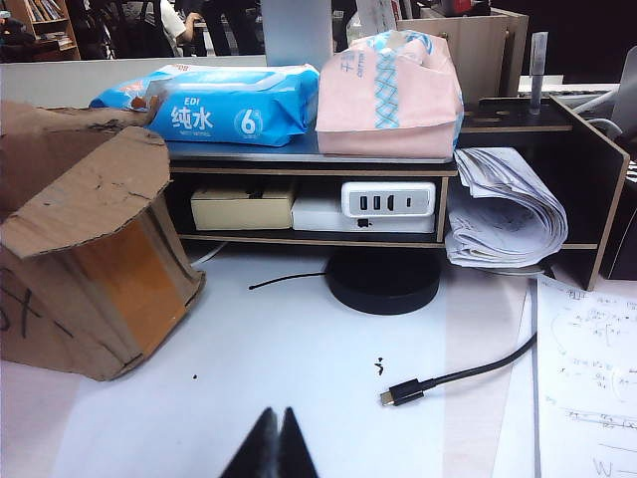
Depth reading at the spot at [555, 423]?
Around 28cm.
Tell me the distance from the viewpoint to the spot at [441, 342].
About 35cm.
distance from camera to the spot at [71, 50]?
I'd estimate 367cm.
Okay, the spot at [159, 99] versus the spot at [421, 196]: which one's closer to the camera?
Should be the spot at [159, 99].
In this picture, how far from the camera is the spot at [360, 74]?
It's 36cm away.
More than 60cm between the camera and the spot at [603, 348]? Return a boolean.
False
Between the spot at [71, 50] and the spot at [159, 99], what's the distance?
Straight line: 411cm.
